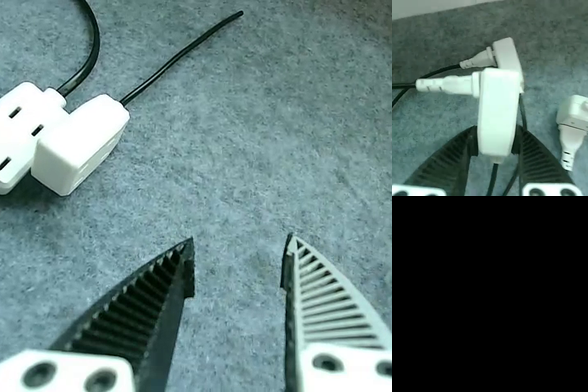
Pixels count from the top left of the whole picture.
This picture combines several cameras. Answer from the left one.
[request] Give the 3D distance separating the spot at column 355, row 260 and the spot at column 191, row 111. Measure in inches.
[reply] 5.3
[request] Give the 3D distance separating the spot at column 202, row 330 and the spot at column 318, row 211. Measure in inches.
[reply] 3.9
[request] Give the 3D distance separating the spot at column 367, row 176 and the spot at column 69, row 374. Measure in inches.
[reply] 9.0
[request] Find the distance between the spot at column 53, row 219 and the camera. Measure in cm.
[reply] 18.2
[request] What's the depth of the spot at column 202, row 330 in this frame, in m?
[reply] 0.180
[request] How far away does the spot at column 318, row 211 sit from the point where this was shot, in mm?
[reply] 223
